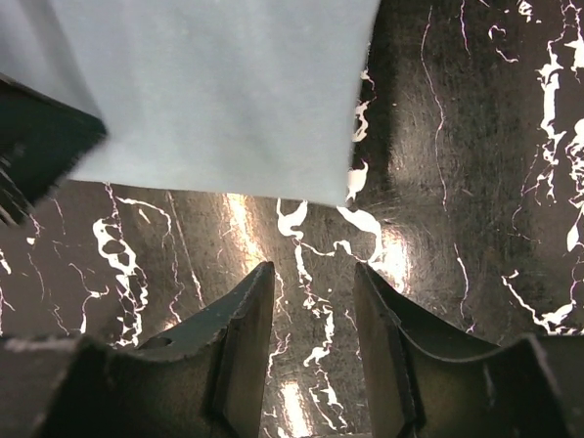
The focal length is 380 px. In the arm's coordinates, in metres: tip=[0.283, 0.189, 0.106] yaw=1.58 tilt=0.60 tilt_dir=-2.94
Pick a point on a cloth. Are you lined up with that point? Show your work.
Cloth: pixel (220, 87)
Going straight down, the gripper lands at: (333, 212)
Offset right in the picture ≈ -0.062 m
Offset up in the picture ≈ 0.074 m
Picture right, in the arm's axes = (cos(yaw), sin(yaw)) = (cos(1.58), sin(1.58)) = (-0.009, 1.000)
Picture up, in the arm's axes = (-sin(yaw), cos(yaw)) = (-1.000, -0.009)
Move = offset right × picture right + offset up × picture up = -0.062 × (-0.009, 1.000) + 0.074 × (-1.000, -0.009) = (-0.073, -0.063) m
Goal = tip + move = (0.283, 0.189) + (-0.073, -0.063) = (0.210, 0.126) m
Length of the move = √((-0.073)² + (-0.063)²) = 0.096 m
Lined up (within 0.02 m)? 0.096 ≥ 0.02, so no
